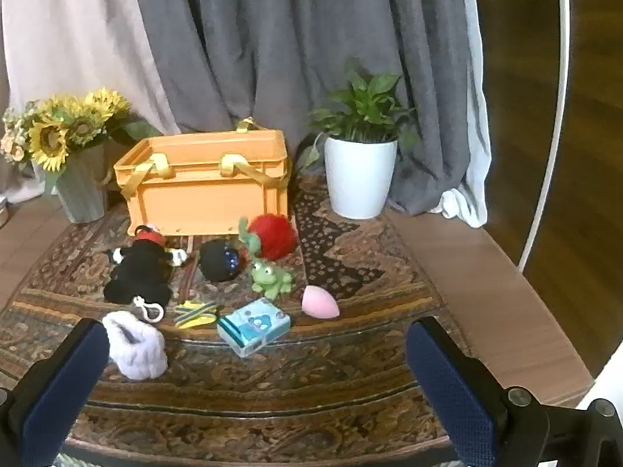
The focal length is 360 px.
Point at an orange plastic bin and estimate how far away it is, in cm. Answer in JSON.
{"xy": [182, 183], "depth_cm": 59.4}
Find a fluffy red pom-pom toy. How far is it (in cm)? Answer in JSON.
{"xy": [276, 232], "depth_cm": 54.8}
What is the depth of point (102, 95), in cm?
65.6
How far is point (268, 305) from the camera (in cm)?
43.7
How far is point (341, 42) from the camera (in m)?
0.637
